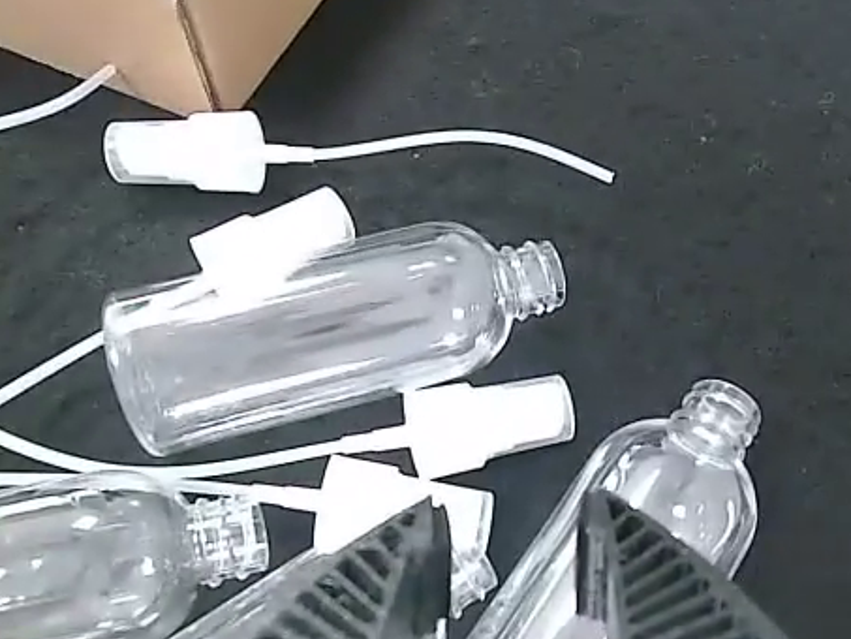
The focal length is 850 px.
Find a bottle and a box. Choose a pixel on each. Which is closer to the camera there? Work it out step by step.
Bottle: at (216, 358), depth ~ 20.9 cm
Box: at (192, 14), depth ~ 23.0 cm
Comparison: 20.9 < 23.0
Closer to the camera: bottle
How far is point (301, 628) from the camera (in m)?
0.101
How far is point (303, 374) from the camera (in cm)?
21.3
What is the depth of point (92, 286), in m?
0.238
